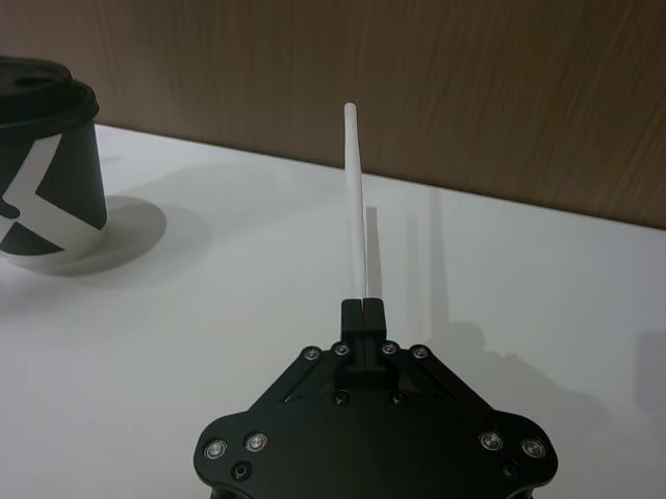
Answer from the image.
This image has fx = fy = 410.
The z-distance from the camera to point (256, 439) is 11 cm.
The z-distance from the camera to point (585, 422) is 22 cm.
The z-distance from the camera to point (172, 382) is 20 cm.
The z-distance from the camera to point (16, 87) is 21 cm.
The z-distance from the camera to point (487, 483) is 9 cm.
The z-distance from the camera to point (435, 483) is 9 cm.
